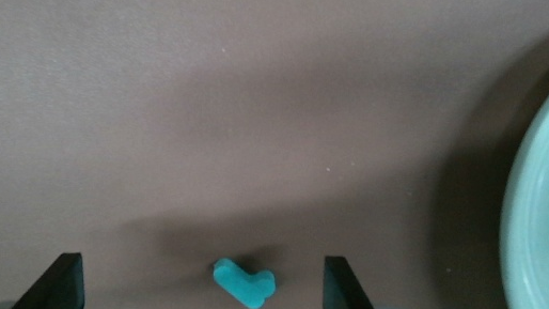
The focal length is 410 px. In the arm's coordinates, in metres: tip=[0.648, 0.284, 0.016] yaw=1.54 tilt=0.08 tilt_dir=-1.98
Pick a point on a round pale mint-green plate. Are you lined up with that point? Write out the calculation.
Round pale mint-green plate: pixel (536, 231)
Spot straight below the gripper: (213, 244)
Offset right in the image ≈ 0.133 m
Offset up in the image ≈ 0.011 m
Image right, in the arm's axes = (cos(yaw), sin(yaw)) = (cos(1.54), sin(1.54)) = (0.031, 1.000)
Image up, in the arm's axes = (-sin(yaw), cos(yaw)) = (-1.000, 0.031)
Move = offset right * image right + offset up * image up = 0.133 * (0.031, 1.000) + 0.011 * (-1.000, 0.031) = (-0.007, 0.133) m
Target = tip + move = (0.648, 0.284) + (-0.007, 0.133) = (0.641, 0.417) m
Length of the move = sqrt((-0.007)^2 + 0.133^2) = 0.133 m
Lined up (within 0.02 m)? 0.133 >= 0.02, so no
